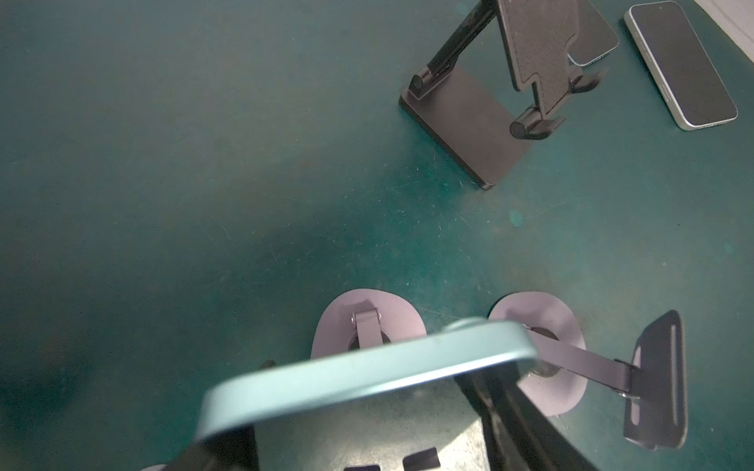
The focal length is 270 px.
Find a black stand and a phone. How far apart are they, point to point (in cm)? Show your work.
Black stand: pixel (446, 100), depth ~ 24.3 cm
Phone: pixel (676, 59), depth ~ 28.8 cm
Difference in the image plane ~ 27.3 cm
Depth difference = 28.8 - 24.3 = 4.5 cm
Distance = sqrt(difference in the image plane**2 + depth difference**2) = sqrt(27.3**2 + 4.5**2) = 27.7 cm
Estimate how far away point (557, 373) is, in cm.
19.9
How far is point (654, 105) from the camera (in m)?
0.279
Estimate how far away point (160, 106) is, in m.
0.219
